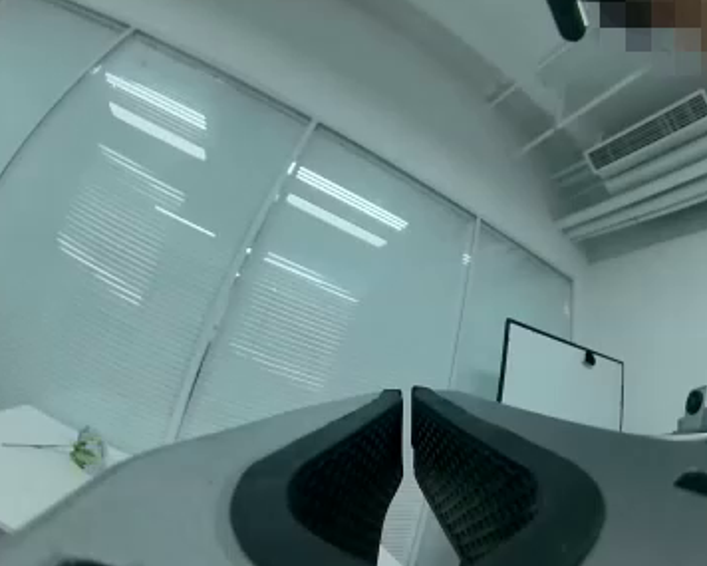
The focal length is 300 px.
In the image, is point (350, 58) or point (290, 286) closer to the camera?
point (290, 286)

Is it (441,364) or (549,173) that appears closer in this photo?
(441,364)

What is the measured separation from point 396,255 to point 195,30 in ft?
5.110

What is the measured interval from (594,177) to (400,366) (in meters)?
2.250

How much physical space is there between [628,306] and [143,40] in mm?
3510

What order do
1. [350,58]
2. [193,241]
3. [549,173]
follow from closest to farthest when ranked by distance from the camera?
[193,241], [350,58], [549,173]

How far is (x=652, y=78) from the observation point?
1118 mm

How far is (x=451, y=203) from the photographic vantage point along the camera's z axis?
1626 millimetres

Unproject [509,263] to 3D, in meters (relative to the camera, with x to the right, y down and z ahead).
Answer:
(0.989, -0.110, 1.748)

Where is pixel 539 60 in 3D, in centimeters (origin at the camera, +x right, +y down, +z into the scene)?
(119.3, -143.8, 139.8)

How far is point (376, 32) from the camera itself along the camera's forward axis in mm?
1606

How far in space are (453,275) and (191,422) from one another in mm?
1359

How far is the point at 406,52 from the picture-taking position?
5.509 feet

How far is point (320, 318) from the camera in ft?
4.089

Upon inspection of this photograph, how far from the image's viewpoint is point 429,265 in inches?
59.19

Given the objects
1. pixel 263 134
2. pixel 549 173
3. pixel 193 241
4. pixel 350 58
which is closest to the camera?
pixel 193 241

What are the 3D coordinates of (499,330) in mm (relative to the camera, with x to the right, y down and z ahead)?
(835, 294, 1616)

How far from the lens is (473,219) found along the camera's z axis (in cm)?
167.9

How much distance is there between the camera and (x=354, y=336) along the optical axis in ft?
4.235

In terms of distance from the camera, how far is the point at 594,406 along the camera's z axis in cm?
141.4

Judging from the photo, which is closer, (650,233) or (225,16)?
(225,16)

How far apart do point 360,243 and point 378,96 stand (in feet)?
3.004

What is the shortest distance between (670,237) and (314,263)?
2.561 metres
